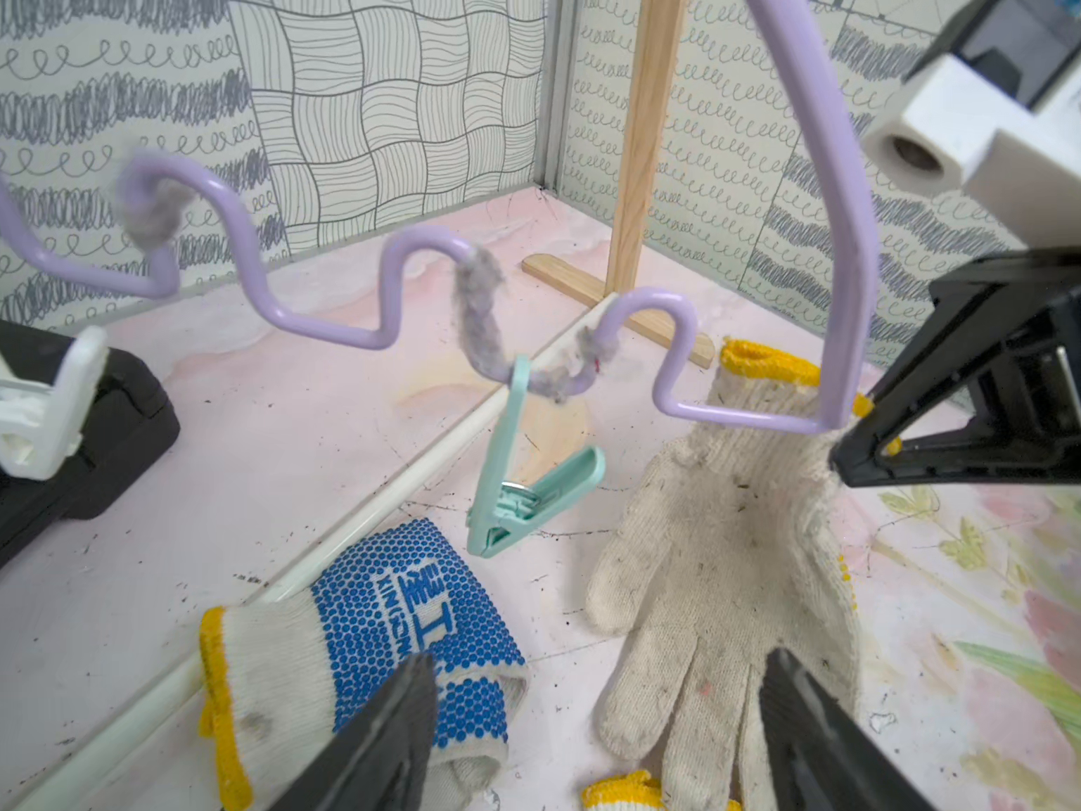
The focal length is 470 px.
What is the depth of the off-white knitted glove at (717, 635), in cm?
23.1
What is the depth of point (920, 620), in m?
0.314
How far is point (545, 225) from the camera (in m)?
0.599
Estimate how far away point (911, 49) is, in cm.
44.6
